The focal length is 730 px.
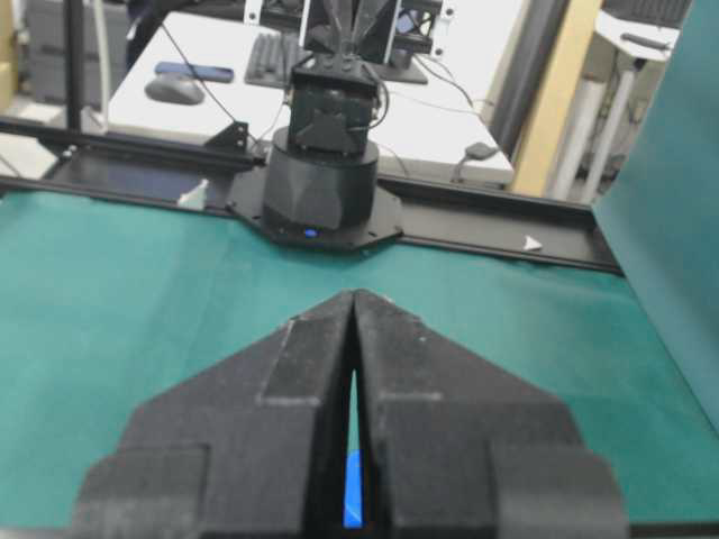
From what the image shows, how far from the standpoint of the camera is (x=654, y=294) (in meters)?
0.740

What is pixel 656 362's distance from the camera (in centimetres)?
72.4

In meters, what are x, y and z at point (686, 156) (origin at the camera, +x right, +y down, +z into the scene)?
(0.303, -0.113, 0.665)

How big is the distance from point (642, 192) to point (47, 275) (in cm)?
60.0

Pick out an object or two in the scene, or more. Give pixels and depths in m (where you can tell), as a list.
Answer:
- white desk [225,96]
- keyboard [269,56]: 1.510 m

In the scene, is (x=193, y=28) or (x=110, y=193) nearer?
(x=110, y=193)

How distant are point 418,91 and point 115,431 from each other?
114.6 centimetres

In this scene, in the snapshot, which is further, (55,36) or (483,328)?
(55,36)

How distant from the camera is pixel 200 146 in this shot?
989mm

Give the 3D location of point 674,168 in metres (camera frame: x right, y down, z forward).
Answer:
(0.302, -0.105, 0.689)

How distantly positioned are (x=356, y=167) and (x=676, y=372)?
0.384 metres

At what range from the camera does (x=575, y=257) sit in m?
0.907

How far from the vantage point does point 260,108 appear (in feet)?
4.066

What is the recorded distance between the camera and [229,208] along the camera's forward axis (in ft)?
2.761

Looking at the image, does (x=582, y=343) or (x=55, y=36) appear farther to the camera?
(x=55, y=36)

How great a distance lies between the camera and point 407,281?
79.1 cm

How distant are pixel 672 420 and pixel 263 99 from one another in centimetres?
89.6

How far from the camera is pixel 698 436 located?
0.629 meters
